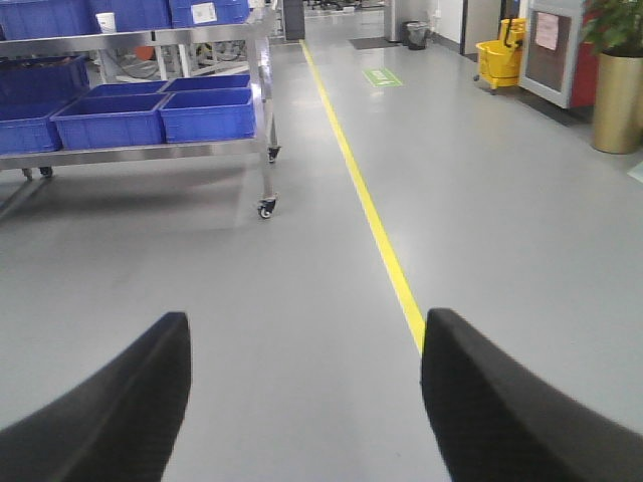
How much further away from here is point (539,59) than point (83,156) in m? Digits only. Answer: 1.30
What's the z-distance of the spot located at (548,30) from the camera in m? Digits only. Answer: 3.32
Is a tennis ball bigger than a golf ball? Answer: Yes, it's bigger.
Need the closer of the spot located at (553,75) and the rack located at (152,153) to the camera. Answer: rack
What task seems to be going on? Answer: No handling task is evident, as the gripper is open and holding nothing.
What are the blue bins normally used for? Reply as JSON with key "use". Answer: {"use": "holding and storing items"}
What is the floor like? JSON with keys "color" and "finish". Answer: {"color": "grey", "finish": "smooth"}
